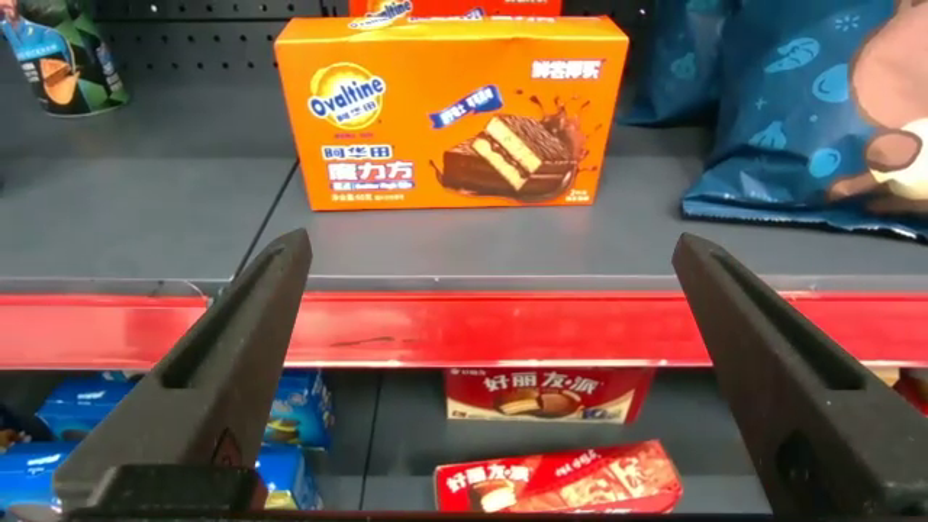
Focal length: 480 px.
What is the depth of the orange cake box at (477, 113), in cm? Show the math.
Actual span ≈ 20.4 cm
Endpoints: (289, 113), (612, 113)
Span in the image = 612 − 289 = 323 px
Distance from the camera = focal length × actual span / span in the image = 480 × 20.4 / 323 = 30.3 cm
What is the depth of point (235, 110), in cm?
44.9
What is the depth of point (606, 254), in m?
0.300
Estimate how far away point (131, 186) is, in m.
0.349
